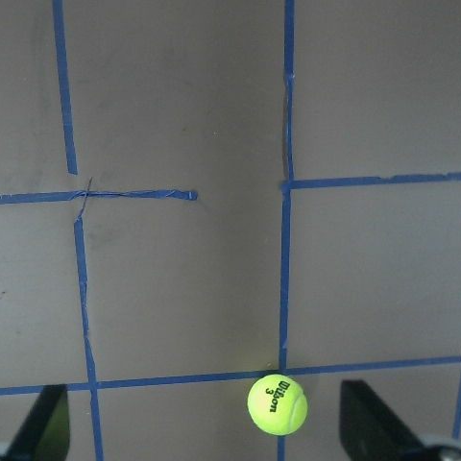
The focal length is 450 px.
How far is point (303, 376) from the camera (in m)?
0.56
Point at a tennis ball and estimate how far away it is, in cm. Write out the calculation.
Pixel: (279, 403)
Edge pixels: (251, 418), (303, 392)
Apparent size = sqrt((303 - 251)^2 + (418 - 392)^2) = 58 px
Physical size ≈ 6.9 cm
Distance = focal length * physical size / apparent size = 450 * 6.9 / 58 = 53.5 cm
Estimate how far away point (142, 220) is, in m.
0.51
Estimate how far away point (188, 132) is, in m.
0.49
